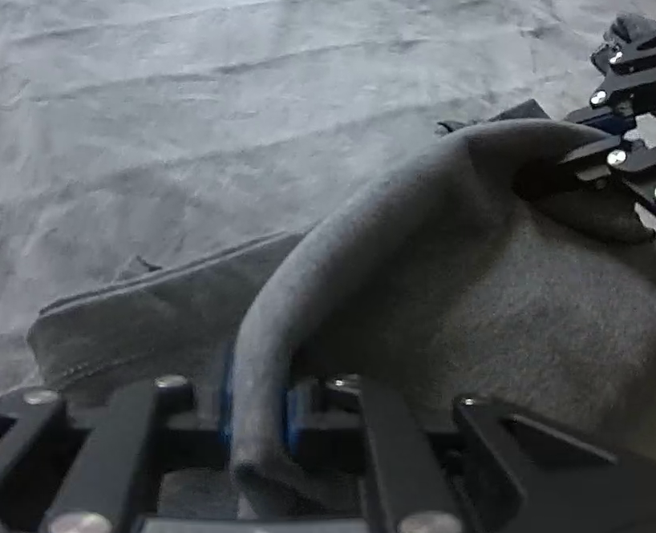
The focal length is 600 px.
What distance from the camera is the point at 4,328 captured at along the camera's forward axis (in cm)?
17.8

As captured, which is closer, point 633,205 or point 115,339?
point 115,339

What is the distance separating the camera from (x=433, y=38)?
15.29 inches

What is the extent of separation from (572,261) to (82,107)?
219 mm

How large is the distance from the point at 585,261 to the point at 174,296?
146mm

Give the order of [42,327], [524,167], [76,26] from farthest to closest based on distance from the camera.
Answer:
1. [76,26]
2. [524,167]
3. [42,327]

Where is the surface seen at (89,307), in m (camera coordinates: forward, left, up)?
(0.154, 0.064, -0.012)

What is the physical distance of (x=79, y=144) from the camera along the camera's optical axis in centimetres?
23.7

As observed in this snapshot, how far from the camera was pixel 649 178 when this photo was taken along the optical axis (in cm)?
21.4

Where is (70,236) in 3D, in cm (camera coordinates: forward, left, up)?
(20.8, 9.5, 1.0)

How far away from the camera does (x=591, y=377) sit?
0.175 meters

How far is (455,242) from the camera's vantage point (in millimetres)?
194

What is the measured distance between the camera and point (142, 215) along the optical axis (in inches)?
8.81

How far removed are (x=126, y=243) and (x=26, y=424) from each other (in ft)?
0.470

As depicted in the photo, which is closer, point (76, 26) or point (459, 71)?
point (76, 26)

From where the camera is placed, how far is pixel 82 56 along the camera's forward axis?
0.277m

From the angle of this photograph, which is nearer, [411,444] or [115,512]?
[115,512]

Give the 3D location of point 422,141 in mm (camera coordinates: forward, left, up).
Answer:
(302, -49, 63)

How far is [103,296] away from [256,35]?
226 mm

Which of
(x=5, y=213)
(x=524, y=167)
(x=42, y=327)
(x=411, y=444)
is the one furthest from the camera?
(x=524, y=167)

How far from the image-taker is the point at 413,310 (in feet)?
0.587

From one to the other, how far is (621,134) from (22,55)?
29.4cm

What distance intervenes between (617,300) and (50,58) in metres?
0.282
